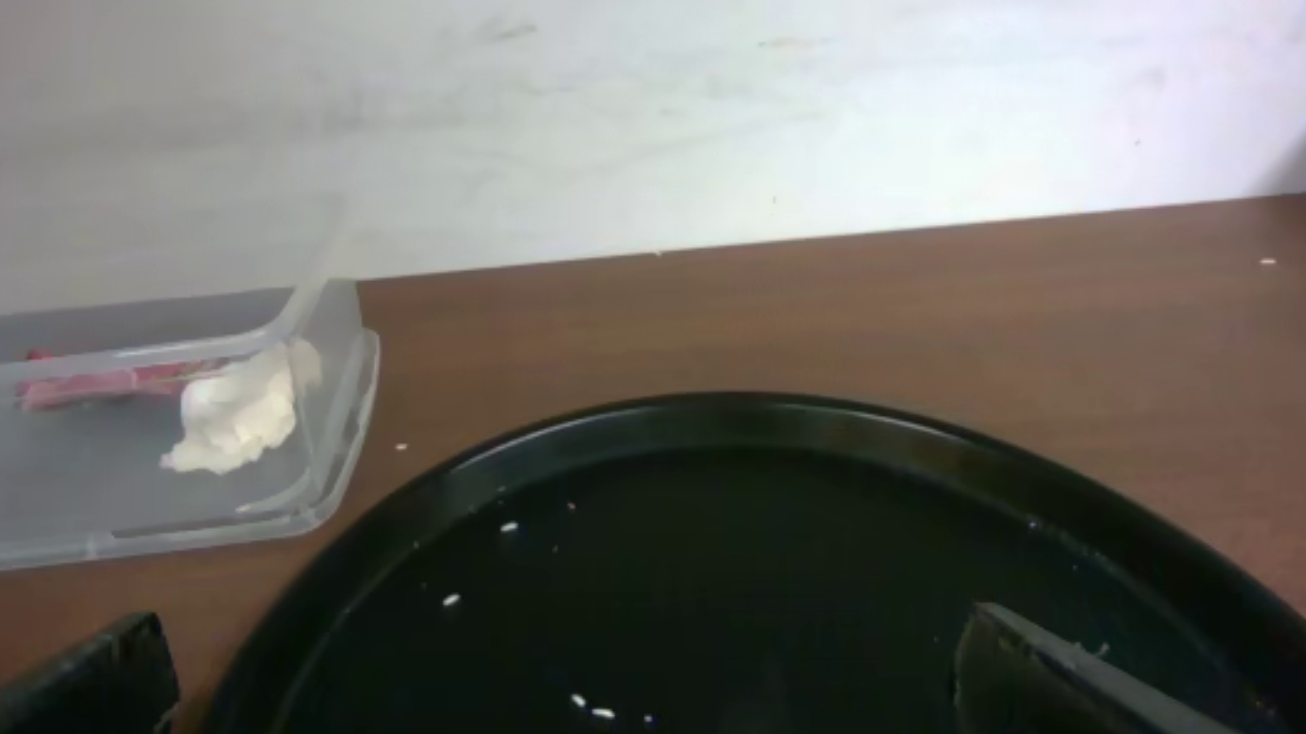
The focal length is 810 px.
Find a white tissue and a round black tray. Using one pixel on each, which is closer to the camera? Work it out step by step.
White tissue: at (239, 412), depth ≈ 41.7 cm
Round black tray: at (635, 616), depth ≈ 31.0 cm
Compare the depths: 31.0 < 41.7
Answer: round black tray
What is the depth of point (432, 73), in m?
0.554
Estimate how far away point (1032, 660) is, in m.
0.080
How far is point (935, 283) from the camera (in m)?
0.531
